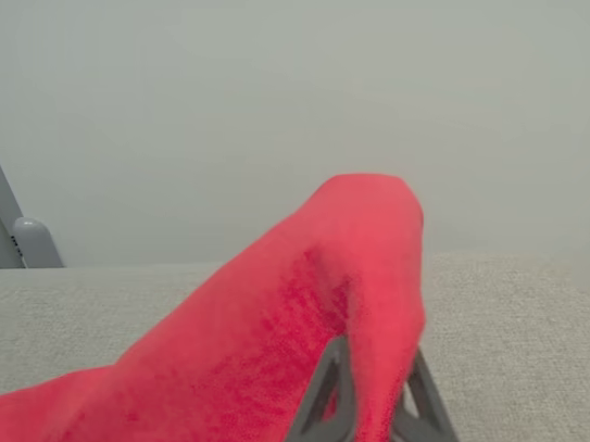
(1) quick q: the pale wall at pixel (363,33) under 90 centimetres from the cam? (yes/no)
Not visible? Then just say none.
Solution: yes
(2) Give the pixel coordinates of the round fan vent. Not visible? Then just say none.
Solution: none
